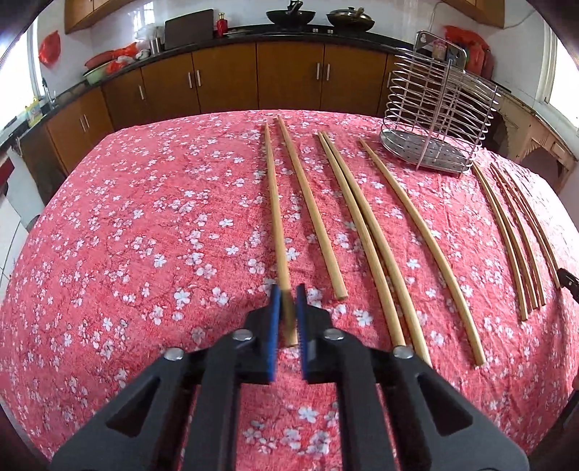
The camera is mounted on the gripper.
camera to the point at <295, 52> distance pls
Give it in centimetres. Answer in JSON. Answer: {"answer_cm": 91.3}
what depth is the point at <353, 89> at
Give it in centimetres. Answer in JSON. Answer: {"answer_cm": 107.5}
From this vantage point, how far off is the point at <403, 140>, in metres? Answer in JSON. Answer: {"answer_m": 0.239}
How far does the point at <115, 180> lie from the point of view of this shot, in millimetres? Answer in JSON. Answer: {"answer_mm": 203}
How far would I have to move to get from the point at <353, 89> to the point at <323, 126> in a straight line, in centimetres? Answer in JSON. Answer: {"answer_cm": 112.7}
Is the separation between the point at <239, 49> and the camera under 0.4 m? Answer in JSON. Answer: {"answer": false}
